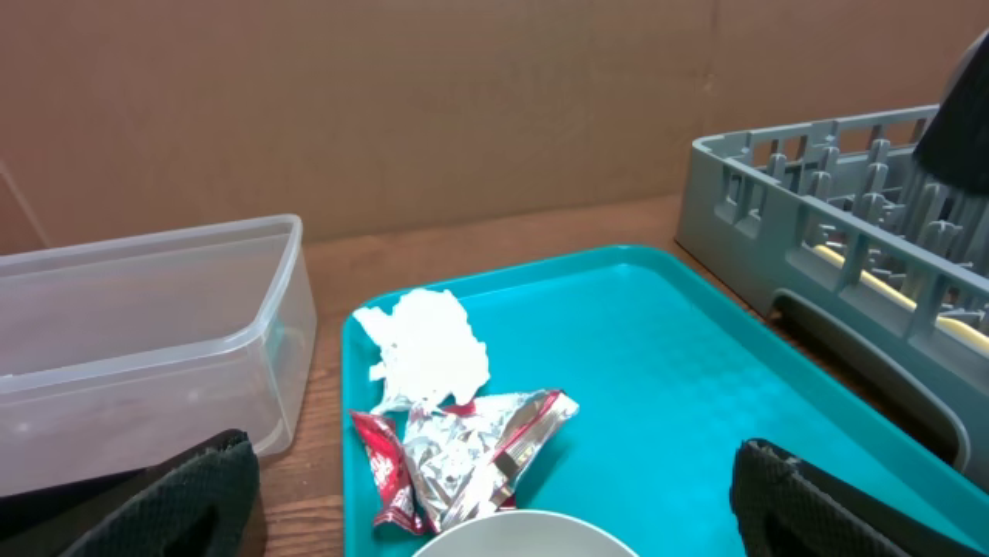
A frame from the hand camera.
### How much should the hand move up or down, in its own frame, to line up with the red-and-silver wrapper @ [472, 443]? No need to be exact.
The gripper's vertical error to the red-and-silver wrapper @ [472, 443], expressed in its own frame, is 13 cm down.

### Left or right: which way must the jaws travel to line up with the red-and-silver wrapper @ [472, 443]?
To bring the tool in line with the red-and-silver wrapper @ [472, 443], nudge it left.

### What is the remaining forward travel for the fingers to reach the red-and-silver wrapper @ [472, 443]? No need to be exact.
The red-and-silver wrapper @ [472, 443] lies ahead of the gripper tips, along the gripper axis, by 14 cm.

